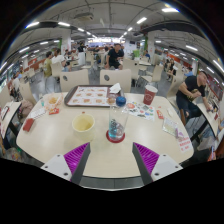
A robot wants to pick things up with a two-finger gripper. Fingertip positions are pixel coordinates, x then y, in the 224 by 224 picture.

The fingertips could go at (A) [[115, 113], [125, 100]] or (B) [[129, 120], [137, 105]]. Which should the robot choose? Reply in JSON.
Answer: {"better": "A", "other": "misses"}

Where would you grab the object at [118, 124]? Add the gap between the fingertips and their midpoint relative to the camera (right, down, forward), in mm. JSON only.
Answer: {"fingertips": [[110, 103], [130, 109]], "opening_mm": 66, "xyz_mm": [23, -16, 268]}

